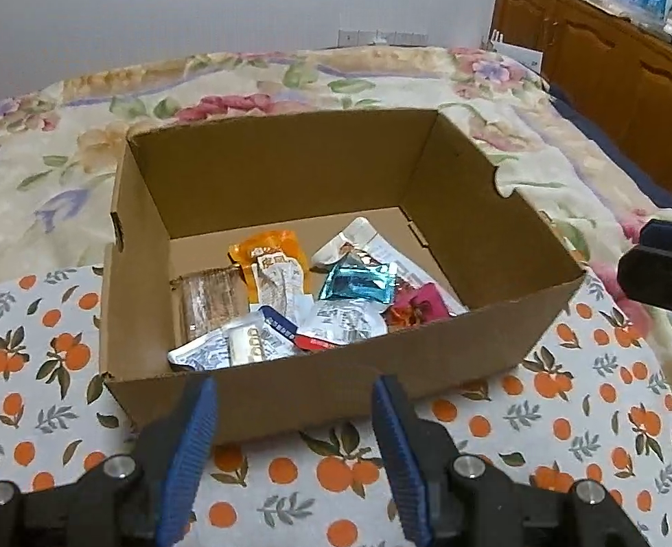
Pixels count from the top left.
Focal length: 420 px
**Question:** Checking: how far is the spot at (367, 358) from my camera right now? Answer in cm. Number only.
**Answer:** 22.3

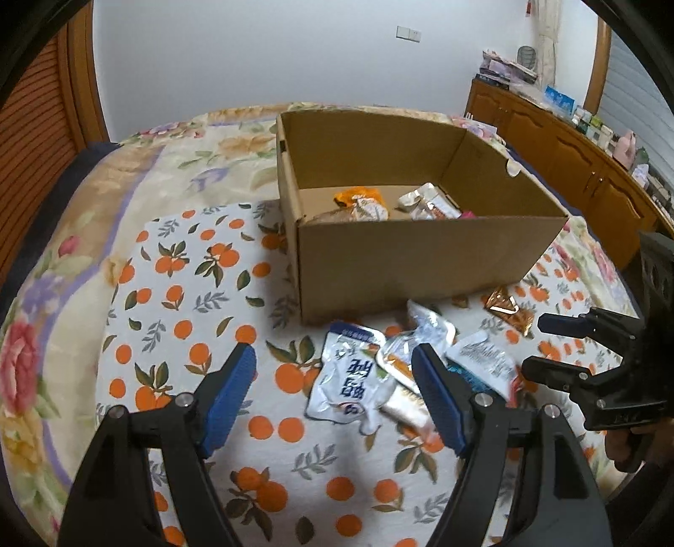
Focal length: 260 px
**Question:** Checking: how far is the spot at (213, 365) from my camera right now? Answer in cm. Number only.
**Answer:** 20.2

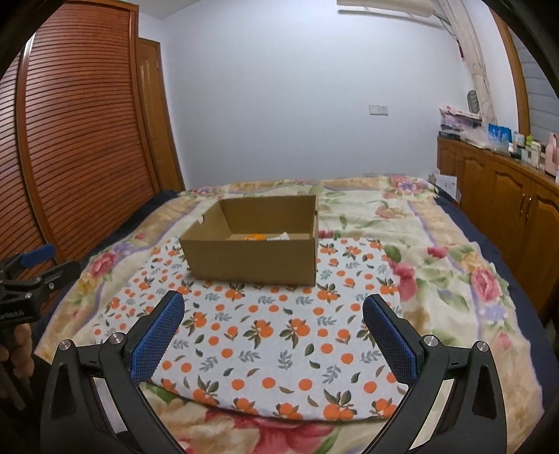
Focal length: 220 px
**Question:** Checking: how far is the spot at (288, 62) from my camera right now? Answer in cm. Number only.
**Answer:** 144.6

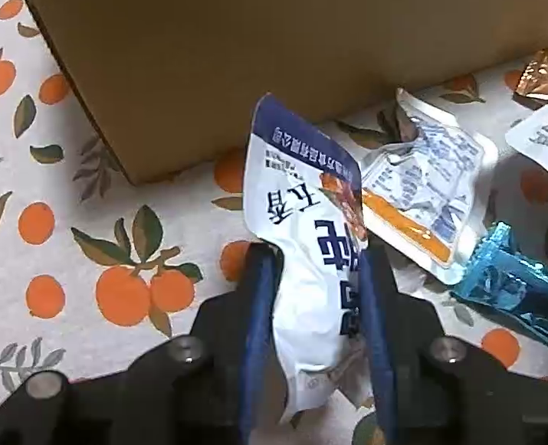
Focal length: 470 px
**Question:** Checking: how far is the spot at (193, 256) from my camera right now? Answer in cm. Number only.
**Answer:** 20.4

